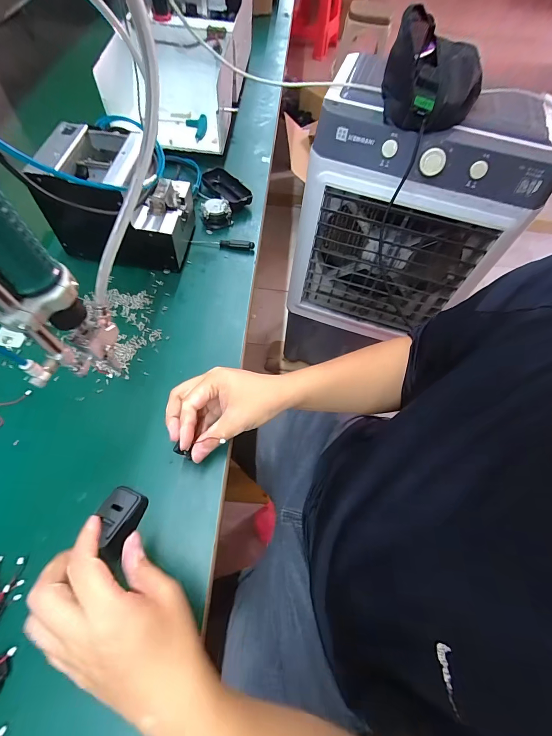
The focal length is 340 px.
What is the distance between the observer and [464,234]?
0.659 meters

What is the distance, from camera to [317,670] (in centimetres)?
40.4

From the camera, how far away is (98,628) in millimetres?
244

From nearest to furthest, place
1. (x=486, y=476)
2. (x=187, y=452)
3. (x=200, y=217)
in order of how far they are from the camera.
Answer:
(x=486, y=476)
(x=187, y=452)
(x=200, y=217)

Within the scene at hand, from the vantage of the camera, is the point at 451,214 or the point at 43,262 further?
the point at 451,214

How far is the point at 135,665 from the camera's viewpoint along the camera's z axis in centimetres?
24.6

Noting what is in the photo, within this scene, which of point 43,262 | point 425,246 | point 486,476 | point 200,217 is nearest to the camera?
point 43,262

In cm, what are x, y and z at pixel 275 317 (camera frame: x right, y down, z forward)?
(-0.5, -22.3, 147.9)

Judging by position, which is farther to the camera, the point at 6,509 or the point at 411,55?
the point at 411,55

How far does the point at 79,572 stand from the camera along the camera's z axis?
0.262 metres

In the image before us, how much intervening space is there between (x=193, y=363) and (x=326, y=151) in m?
0.444

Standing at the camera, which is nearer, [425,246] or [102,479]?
[102,479]

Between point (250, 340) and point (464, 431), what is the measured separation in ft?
3.572

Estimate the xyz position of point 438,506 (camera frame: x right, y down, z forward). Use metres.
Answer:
(0.137, 0.117, 0.288)

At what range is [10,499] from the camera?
0.379 metres

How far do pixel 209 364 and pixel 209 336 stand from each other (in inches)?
1.88

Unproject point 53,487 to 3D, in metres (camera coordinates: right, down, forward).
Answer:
(-0.260, 0.139, 0.392)

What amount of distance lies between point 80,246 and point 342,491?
51.4 cm

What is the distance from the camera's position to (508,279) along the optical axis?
316mm

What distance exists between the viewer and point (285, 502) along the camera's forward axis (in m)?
0.525

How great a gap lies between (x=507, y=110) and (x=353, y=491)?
0.703 meters

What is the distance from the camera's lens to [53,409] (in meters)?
0.422

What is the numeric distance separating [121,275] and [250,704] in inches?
21.30
